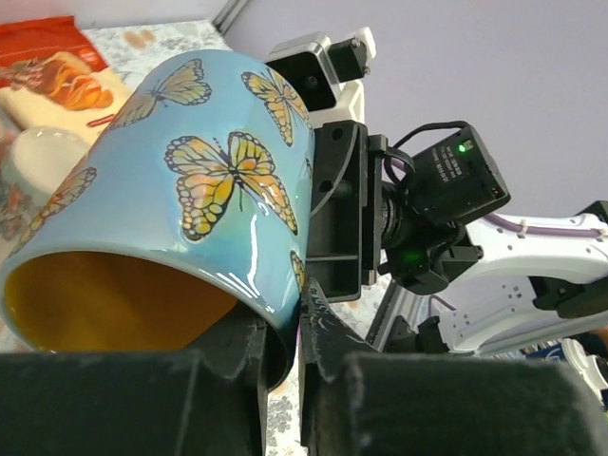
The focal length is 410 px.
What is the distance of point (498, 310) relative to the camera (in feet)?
1.88

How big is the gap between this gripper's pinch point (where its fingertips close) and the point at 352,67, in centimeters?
16.0

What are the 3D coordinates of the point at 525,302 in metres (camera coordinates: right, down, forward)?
(0.285, 0.096, 0.533)

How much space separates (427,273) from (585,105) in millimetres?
633

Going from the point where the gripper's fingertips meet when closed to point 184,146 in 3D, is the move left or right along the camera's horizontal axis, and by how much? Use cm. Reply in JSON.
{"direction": "left", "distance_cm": 2.6}

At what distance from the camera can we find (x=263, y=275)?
0.11 metres

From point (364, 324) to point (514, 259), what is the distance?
418mm

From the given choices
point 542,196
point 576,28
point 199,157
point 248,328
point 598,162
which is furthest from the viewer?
point 542,196

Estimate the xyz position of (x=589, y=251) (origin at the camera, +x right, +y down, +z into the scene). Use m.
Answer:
(0.295, 0.024, 0.429)

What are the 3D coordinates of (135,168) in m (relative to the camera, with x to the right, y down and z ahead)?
(-0.046, -0.016, 0.109)

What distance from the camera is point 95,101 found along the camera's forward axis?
0.54 meters

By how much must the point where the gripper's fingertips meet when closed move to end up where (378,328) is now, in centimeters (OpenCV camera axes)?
(15.2, 17.5, 65.1)

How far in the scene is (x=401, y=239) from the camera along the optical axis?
0.33 meters

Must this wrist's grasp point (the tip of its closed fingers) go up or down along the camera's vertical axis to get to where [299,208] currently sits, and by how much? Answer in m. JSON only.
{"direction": "up", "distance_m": 0.027}

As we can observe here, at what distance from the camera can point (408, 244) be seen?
0.34m

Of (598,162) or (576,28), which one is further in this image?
(598,162)

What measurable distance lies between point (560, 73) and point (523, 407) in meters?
0.89

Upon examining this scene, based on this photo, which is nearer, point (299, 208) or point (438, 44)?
point (299, 208)

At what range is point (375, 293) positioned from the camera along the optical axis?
85.2 centimetres

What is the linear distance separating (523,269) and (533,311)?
0.489 feet

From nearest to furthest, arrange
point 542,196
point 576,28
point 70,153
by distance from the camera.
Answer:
point 70,153
point 576,28
point 542,196

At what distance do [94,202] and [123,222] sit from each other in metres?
0.01

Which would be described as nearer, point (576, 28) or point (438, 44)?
point (576, 28)

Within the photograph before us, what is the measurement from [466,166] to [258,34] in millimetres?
802

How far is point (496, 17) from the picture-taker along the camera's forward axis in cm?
74.7

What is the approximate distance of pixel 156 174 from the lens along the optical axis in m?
0.11

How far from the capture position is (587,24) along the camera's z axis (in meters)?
0.70
